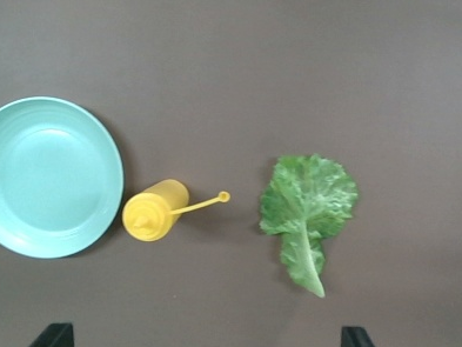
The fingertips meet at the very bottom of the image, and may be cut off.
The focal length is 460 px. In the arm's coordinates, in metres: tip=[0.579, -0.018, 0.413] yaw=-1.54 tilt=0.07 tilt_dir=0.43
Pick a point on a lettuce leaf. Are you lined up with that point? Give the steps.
Lettuce leaf: pixel (307, 201)
Spot straight below the gripper: (239, 201)
Offset right in the image: about 0.084 m
Offset up in the image: about 0.001 m
Image right, in the arm's axes = (cos(yaw), sin(yaw)) = (cos(-1.54), sin(-1.54)) = (0.031, -1.000)
Image up, in the arm's axes = (-sin(yaw), cos(yaw)) = (1.000, 0.031)
Move = offset right * image right + offset up * image up = 0.084 * (0.031, -1.000) + 0.001 * (1.000, 0.031) = (0.004, -0.084) m
New position = tip + move = (0.579, -0.018) + (0.004, -0.084) = (0.583, -0.102) m
Distance to move = sqrt(0.004^2 + (-0.084)^2) = 0.084 m
Lined up (within 0.02 m)? 0.084 >= 0.02, so no
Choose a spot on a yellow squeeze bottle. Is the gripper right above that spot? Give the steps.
Yellow squeeze bottle: pixel (153, 211)
Spot straight below the gripper: (239, 201)
Offset right in the image: about -0.078 m
Offset up in the image: about 0.010 m, ignoring height (the point only appears below the landing spot because of the viewpoint)
Image right, in the arm's axes = (cos(yaw), sin(yaw)) = (cos(-1.54), sin(-1.54)) = (0.031, -1.000)
Image up, in the arm's axes = (-sin(yaw), cos(yaw)) = (1.000, 0.031)
Move = offset right * image right + offset up * image up = -0.078 * (0.031, -1.000) + 0.010 * (1.000, 0.031) = (0.008, 0.078) m
New position = tip + move = (0.579, -0.018) + (0.008, 0.078) = (0.587, 0.060) m
Distance to move = sqrt(0.008^2 + 0.078^2) = 0.078 m
Lined up (within 0.02 m)? 0.078 >= 0.02, so no
